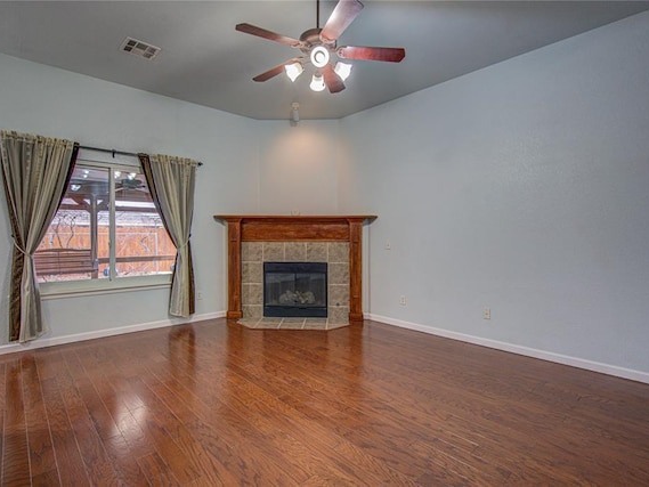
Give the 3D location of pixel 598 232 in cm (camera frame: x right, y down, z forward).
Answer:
(243, -10, 314)

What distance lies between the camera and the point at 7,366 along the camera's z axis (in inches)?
124

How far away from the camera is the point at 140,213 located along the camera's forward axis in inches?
175

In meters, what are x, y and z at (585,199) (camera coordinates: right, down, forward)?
(2.36, -0.40, 3.20)

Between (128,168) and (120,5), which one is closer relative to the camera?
(120,5)

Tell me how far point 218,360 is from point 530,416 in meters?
2.59

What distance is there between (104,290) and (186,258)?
3.31 feet

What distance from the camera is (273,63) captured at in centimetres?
362

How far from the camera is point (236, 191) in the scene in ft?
17.4

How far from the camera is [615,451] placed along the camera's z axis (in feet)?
6.58

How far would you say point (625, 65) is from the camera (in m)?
2.98

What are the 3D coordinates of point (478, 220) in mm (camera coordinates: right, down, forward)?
(1714, -255, 3918)

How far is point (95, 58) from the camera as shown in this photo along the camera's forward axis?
139 inches

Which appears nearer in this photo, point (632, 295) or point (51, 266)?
point (632, 295)

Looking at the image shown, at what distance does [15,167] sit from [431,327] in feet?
15.9

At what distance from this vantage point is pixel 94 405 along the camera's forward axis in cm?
245

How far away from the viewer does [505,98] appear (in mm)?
3677

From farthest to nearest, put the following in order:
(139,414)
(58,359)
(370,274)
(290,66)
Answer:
(370,274) → (58,359) → (290,66) → (139,414)

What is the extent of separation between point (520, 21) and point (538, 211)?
1.70m

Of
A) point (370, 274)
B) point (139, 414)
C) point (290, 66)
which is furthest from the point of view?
point (370, 274)

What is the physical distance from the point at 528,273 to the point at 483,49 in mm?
2249

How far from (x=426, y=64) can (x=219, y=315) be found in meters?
4.18

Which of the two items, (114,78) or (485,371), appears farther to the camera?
(114,78)
